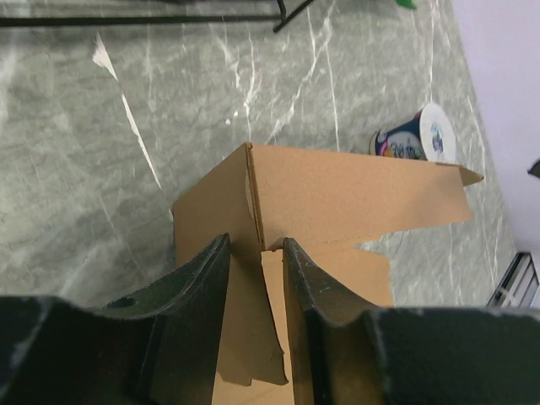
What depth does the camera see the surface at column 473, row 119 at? 55.9 cm
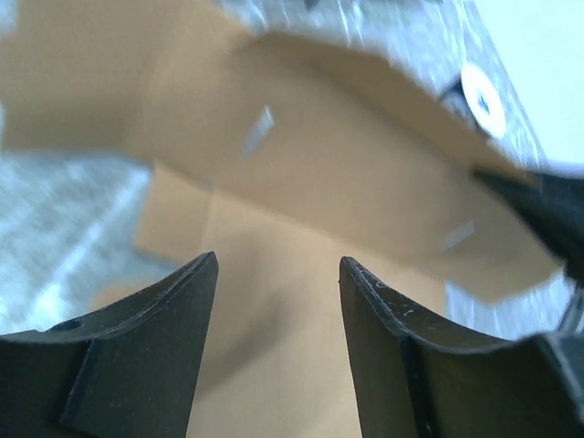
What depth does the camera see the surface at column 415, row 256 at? 28.9 cm
